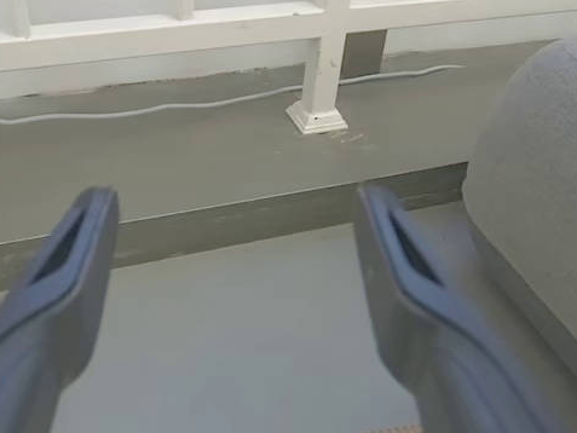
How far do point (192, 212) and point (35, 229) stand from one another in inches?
7.34

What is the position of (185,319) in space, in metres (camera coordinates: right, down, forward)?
(-0.120, 0.119, 0.682)

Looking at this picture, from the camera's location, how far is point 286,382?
638mm

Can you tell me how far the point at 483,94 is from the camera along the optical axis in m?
0.997

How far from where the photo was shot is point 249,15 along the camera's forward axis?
72.3cm

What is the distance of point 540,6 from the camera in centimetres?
88.0

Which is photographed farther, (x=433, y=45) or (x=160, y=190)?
(x=433, y=45)

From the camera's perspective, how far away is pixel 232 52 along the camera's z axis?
972mm

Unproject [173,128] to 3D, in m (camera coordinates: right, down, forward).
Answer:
(-0.168, -0.129, 0.840)

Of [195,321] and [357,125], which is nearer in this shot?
[195,321]

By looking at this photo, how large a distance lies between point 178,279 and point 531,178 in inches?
16.02

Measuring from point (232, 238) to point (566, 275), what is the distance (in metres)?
0.377

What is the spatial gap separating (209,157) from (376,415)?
38.2cm

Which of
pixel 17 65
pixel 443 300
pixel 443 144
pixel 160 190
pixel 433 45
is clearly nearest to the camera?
pixel 443 300

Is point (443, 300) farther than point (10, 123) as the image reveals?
No

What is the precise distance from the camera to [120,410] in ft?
1.936

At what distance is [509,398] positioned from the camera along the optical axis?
0.074m

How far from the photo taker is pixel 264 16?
28.57 inches

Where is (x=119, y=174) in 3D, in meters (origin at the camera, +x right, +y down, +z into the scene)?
(-0.222, -0.055, 0.750)

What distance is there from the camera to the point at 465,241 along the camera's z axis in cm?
81.9

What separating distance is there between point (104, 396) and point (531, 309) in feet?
1.487

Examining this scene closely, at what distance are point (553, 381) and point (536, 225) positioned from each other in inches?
7.12

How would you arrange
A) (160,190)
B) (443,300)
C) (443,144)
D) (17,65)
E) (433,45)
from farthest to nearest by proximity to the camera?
(433,45), (443,144), (160,190), (17,65), (443,300)
